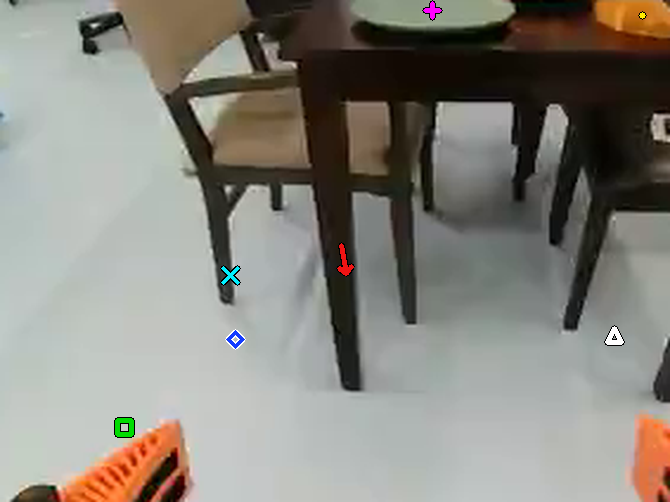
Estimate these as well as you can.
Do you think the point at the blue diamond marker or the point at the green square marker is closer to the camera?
point at the green square marker
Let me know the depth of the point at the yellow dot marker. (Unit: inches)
30
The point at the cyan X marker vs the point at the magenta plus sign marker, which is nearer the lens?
point at the magenta plus sign marker
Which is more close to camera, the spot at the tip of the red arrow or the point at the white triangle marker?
spot at the tip of the red arrow
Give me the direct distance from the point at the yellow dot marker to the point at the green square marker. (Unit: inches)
45
